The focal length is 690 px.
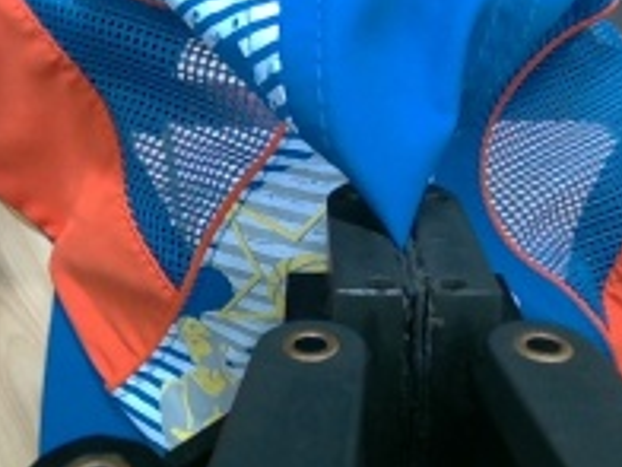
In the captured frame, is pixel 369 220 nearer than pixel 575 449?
No

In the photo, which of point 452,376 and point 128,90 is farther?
point 128,90

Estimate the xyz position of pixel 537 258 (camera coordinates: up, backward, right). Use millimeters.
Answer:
(-5, -135, 45)

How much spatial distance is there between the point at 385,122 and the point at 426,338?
1.31 inches

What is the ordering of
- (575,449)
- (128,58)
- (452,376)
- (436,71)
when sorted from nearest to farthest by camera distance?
(575,449) → (452,376) → (436,71) → (128,58)

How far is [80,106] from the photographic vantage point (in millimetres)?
137

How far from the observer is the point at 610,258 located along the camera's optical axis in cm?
13.7

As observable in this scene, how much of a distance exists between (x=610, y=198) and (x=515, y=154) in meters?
0.022

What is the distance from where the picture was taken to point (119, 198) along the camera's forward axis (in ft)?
0.461

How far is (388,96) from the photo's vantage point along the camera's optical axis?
3.96 inches

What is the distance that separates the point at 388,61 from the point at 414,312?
4.0 cm

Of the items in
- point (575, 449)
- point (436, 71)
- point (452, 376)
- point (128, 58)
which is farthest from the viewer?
point (128, 58)

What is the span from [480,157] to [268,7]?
2.09 inches

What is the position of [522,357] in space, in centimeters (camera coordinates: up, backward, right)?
(-1.2, -7.0, 2.1)

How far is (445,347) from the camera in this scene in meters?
0.081

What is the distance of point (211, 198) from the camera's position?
13.1 centimetres

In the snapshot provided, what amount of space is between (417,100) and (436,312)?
0.120ft

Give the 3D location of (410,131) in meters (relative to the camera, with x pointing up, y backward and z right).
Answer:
(0.015, -0.100, 0.015)

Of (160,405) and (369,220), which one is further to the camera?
(160,405)

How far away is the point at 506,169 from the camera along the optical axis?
13.4 centimetres

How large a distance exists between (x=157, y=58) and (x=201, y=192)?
0.026 meters

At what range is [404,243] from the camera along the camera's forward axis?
94mm

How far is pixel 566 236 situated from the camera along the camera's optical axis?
136 millimetres
